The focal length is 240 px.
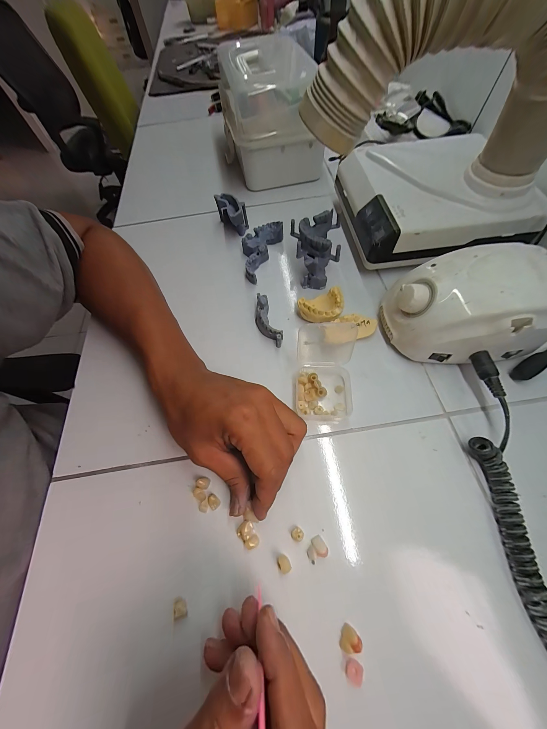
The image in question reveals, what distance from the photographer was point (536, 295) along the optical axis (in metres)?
0.208

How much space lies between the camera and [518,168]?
255 mm

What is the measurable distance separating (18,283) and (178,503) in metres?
0.242

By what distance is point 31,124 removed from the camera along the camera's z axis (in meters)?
1.287

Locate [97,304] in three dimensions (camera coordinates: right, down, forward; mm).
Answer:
(-196, -67, 267)

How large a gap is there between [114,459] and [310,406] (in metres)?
0.209

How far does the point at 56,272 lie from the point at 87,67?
0.670 m

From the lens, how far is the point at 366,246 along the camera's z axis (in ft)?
1.009

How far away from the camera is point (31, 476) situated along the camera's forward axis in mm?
229

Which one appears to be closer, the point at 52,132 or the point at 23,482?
the point at 23,482

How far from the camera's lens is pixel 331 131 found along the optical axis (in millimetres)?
213

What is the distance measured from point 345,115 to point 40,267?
30.1 cm

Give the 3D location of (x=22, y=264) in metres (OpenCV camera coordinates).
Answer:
(-0.220, -0.087, 0.211)

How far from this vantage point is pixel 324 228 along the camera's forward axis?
312 millimetres

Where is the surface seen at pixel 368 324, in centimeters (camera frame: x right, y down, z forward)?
(11.2, -4.7, 28.4)

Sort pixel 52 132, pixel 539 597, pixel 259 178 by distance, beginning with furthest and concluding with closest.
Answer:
1. pixel 52 132
2. pixel 259 178
3. pixel 539 597

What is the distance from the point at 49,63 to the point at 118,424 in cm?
153.2

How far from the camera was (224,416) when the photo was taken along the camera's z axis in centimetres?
18.2

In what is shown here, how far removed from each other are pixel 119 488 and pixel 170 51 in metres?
1.031

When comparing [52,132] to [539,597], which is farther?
[52,132]

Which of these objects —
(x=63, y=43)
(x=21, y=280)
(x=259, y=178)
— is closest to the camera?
(x=21, y=280)

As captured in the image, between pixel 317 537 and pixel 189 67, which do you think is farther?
pixel 189 67

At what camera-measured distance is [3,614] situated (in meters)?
0.187
